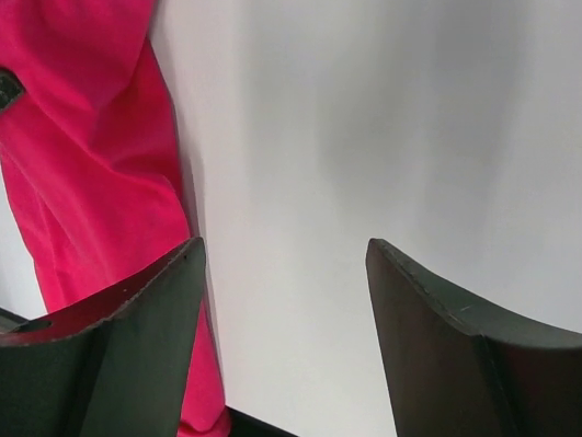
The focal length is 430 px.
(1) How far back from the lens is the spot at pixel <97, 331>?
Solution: Around 7.1 cm.
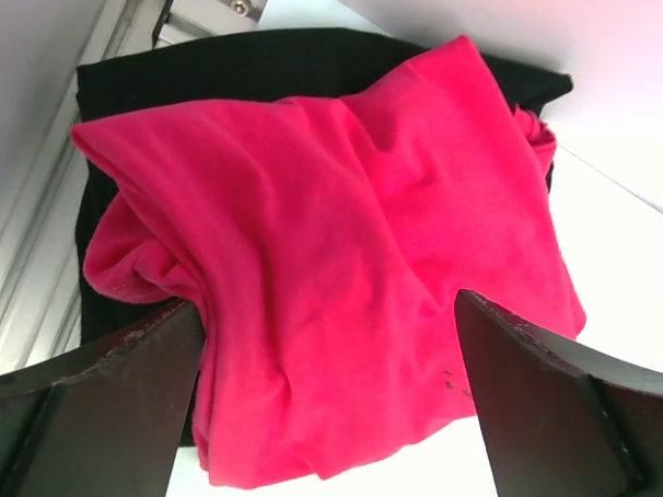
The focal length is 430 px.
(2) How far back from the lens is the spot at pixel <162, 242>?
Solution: Around 15.7 cm.
